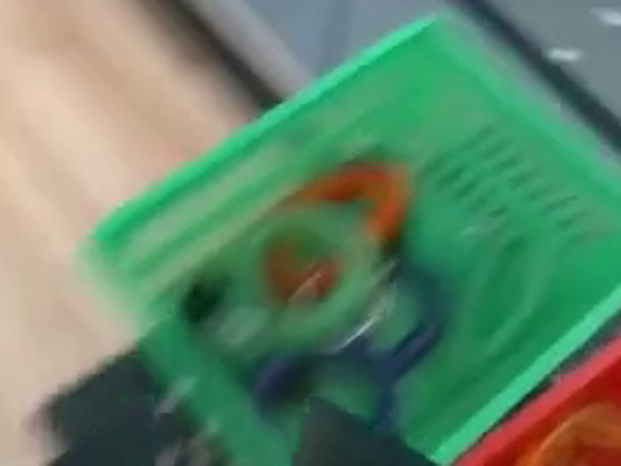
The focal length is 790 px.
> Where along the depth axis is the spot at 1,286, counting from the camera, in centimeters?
about 40.7 cm
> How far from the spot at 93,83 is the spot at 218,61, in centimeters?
about 8.1 cm
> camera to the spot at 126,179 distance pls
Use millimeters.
about 453 mm
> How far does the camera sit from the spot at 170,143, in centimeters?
about 47.1 cm
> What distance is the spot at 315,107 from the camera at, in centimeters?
about 26.5 cm
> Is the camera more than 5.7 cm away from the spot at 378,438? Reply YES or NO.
YES
